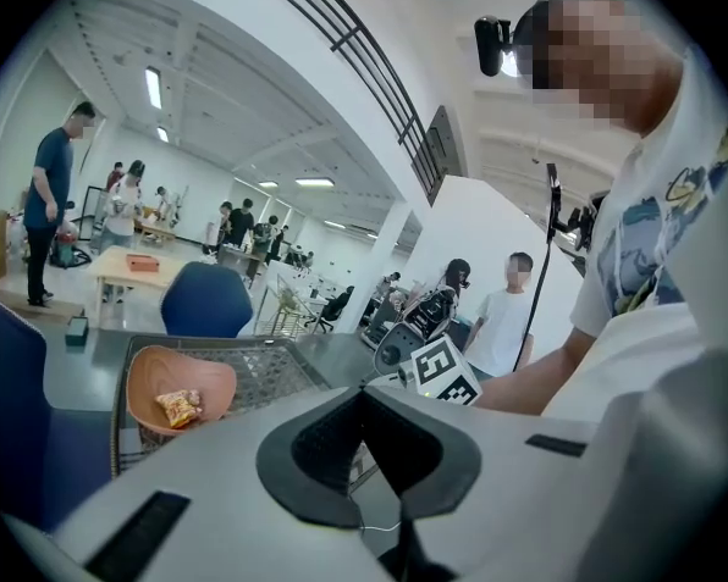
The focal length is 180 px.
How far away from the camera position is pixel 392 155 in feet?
7.08

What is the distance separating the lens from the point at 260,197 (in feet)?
16.16

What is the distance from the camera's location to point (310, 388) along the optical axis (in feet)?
1.92

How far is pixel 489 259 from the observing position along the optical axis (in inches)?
107.45

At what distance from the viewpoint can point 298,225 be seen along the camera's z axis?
503.9 centimetres

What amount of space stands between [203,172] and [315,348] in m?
5.92

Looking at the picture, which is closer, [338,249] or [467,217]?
[467,217]

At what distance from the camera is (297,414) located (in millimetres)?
69

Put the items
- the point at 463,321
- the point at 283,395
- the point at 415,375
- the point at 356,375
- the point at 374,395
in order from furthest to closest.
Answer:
the point at 463,321
the point at 356,375
the point at 283,395
the point at 415,375
the point at 374,395

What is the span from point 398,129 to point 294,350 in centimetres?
304.2

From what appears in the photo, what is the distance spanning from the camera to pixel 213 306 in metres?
0.72

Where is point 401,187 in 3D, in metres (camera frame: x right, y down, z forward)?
(0.558, -1.545, 2.531)

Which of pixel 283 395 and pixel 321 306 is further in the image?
pixel 321 306

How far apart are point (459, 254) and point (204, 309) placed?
11.145 ft

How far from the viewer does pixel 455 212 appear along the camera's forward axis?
3132 mm

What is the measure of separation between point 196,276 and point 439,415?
3.307ft

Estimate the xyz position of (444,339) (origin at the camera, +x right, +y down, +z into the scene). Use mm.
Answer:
(111, 67, 241)
